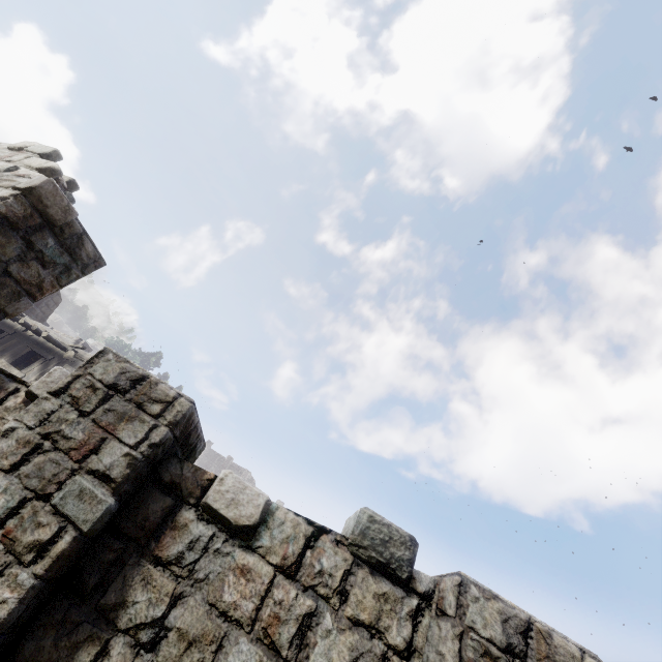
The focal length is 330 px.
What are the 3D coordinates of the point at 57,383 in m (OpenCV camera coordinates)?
(-3.07, 0.59, 3.71)

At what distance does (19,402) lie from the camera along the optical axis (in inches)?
141

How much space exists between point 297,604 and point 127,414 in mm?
2373

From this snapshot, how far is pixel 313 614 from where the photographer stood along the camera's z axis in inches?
114

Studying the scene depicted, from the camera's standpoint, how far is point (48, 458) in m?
2.94

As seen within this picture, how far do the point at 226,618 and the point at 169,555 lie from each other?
2.35 feet

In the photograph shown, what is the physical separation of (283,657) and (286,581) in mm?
489

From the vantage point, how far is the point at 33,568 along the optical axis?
2.46 metres

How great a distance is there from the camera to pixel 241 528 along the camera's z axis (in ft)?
10.3

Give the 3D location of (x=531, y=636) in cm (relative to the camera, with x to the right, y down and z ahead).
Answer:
(166, 253, 274)

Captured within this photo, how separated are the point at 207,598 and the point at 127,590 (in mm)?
660

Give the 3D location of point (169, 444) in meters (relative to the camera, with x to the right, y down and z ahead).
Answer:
(-1.65, 1.16, 3.38)

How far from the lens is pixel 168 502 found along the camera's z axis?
127 inches

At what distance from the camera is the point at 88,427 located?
3156 millimetres

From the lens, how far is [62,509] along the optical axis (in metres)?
2.71

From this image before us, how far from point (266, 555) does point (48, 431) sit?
2.33m

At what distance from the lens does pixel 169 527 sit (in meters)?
3.10

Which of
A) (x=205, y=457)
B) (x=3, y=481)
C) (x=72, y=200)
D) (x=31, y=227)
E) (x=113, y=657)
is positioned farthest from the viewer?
(x=205, y=457)

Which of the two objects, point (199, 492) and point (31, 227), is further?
point (31, 227)

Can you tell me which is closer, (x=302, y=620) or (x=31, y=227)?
(x=302, y=620)

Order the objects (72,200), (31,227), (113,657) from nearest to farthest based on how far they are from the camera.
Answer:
(113,657) < (31,227) < (72,200)

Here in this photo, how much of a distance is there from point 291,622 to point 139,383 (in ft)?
8.76
